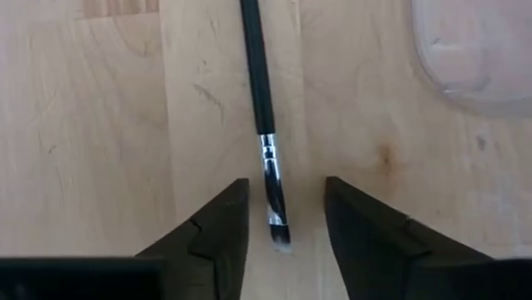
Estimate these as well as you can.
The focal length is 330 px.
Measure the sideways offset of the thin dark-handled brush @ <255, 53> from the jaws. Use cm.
left 1.0 cm
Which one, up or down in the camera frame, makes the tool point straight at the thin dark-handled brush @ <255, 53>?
up
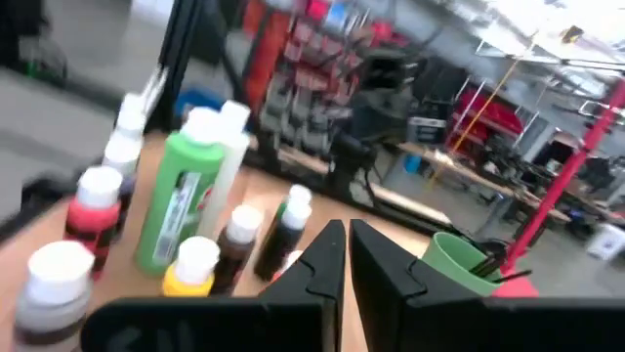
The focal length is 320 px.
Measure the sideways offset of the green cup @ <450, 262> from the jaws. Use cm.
right 13.5 cm
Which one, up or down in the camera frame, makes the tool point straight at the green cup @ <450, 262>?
down
